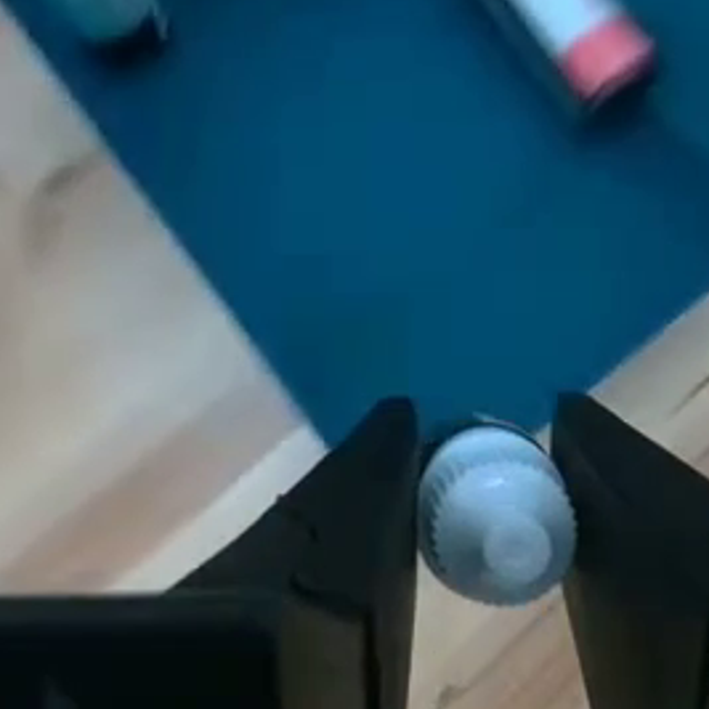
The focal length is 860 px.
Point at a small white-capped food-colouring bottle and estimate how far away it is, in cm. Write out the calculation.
Location: (492, 519)
Edge pixels: (496, 423), (496, 604)
Apparent size = 604 - 423 = 181 px
Physical size ~ 1.9 cm
Distance from the camera = focal length * physical size / apparent size = 860 * 1.9 / 181 = 9.0 cm
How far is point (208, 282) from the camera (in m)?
0.302
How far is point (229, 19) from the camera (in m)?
0.332
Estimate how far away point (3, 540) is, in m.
0.285
